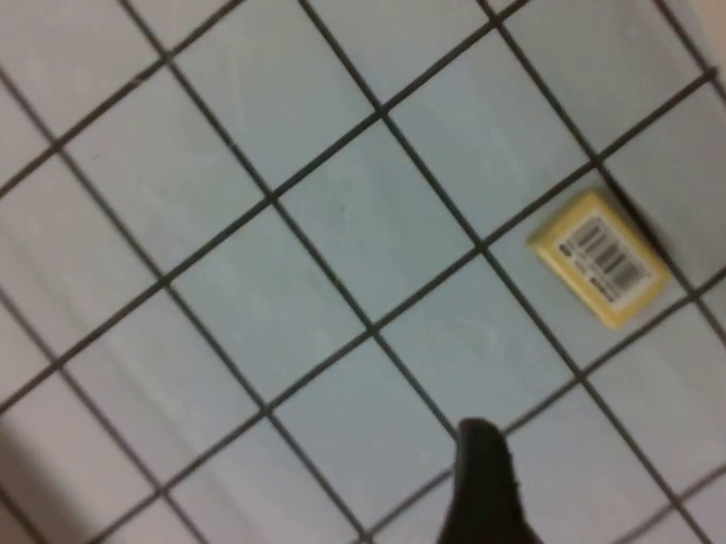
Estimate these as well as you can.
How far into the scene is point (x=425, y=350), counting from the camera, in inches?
8.7 inches, roughly.

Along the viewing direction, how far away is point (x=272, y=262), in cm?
It's about 22.0 centimetres away.

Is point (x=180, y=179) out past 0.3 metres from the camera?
No

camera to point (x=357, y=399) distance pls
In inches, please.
It's 8.7 inches away.

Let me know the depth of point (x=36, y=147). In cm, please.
22.5 centimetres from the camera.

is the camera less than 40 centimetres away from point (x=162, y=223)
Yes

